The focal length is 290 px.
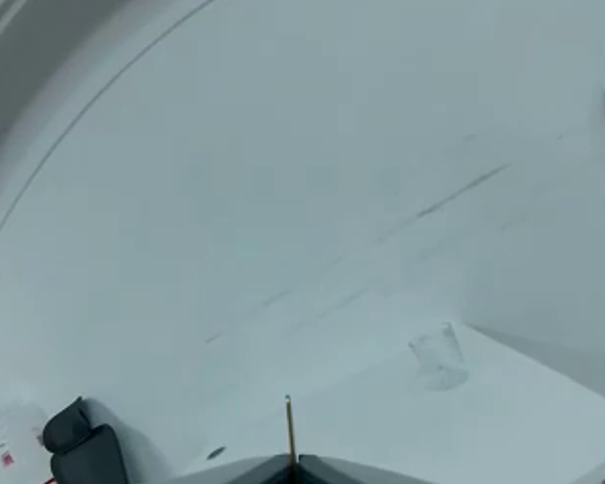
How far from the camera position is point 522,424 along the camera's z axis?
259mm

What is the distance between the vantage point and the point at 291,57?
92.7cm

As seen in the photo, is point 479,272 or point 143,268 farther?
point 143,268

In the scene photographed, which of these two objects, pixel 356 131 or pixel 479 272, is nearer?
pixel 479 272

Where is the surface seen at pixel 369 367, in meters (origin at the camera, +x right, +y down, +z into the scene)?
(0.194, 0.351, 0.769)

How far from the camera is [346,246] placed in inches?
32.45

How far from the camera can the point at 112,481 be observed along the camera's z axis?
0.77 meters

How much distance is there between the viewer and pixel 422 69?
839 mm

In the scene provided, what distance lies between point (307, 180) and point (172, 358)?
72.5cm

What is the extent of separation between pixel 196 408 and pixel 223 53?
123.4 centimetres

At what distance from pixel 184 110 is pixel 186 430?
1.12m

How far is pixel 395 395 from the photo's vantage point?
53.3 centimetres

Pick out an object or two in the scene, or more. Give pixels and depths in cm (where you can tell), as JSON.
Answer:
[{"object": "thin gold spoon", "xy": [289, 426]}, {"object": "clear cup", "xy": [442, 356]}, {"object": "curved white table", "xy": [522, 410], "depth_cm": 28.2}]

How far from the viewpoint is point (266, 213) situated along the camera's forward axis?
2.898 ft

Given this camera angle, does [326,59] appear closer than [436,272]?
No

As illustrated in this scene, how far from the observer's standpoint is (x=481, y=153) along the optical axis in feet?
2.56

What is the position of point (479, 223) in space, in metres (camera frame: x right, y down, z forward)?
(0.484, -0.068, 0.759)

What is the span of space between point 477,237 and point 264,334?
0.67m
